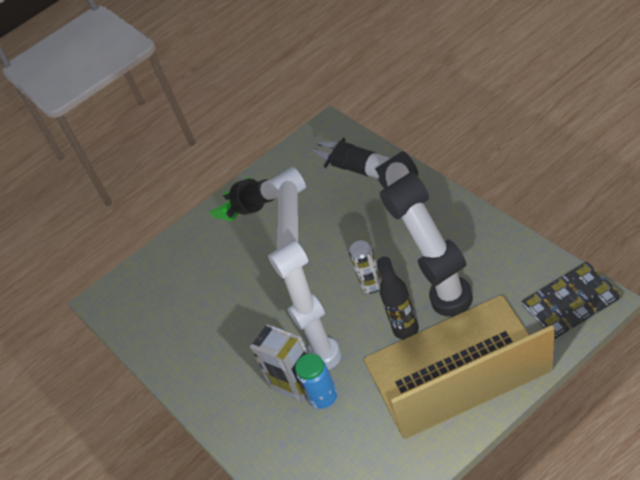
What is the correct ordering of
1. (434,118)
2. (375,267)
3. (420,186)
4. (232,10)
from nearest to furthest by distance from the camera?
(420,186) → (375,267) → (434,118) → (232,10)

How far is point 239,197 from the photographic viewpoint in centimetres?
251.7

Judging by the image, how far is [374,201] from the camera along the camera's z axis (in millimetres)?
2797

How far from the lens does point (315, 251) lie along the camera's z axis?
2735mm

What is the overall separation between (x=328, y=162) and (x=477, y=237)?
0.411m

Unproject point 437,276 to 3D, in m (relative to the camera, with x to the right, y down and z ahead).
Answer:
(0.249, 0.077, 2.394)

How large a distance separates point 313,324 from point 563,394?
3.174ft

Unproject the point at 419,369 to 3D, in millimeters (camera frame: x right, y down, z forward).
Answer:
(212, 277, 2409)

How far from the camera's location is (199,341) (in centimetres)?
263.7

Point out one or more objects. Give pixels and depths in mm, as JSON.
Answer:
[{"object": "bottle", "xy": [396, 301], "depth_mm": 2391}, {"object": "book", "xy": [571, 299], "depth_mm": 2425}]

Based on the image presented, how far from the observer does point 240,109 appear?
4223 mm

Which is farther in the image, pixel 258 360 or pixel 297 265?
pixel 258 360

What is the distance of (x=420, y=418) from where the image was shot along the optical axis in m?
2.253

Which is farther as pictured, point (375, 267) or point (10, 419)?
point (10, 419)

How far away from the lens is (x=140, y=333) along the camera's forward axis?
2702 millimetres

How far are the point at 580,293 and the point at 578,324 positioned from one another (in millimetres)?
74

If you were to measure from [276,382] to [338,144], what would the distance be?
0.643 meters

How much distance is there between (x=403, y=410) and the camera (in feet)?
7.154
